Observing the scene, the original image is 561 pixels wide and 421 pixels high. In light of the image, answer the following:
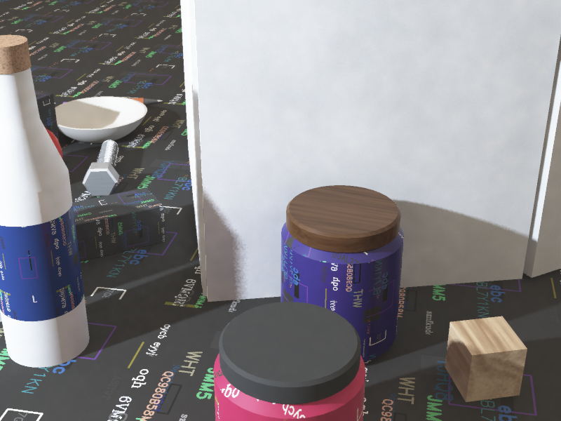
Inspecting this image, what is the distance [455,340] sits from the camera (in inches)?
22.30

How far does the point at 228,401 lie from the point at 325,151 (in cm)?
23.9

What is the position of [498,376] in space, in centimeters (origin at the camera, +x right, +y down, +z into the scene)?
(14.8, 11.2, 55.2)

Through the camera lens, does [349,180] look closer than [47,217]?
No

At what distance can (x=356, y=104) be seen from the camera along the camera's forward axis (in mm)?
608

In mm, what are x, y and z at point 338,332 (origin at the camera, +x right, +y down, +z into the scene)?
(33, 70, 467)

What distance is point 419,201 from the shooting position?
0.65 m

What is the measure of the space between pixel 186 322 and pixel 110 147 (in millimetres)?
323

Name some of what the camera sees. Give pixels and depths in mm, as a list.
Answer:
- bolt (103, 171): 829 mm

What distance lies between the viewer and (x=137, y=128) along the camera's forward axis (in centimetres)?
101.6

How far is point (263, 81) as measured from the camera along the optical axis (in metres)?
0.59

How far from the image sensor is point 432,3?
0.58 m

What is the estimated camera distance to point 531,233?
68.4cm

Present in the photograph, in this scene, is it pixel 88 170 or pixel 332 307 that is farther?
pixel 88 170

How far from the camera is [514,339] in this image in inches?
21.86

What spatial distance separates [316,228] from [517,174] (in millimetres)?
199

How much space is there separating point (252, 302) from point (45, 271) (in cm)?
17.8

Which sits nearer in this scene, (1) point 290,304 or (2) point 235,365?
(2) point 235,365
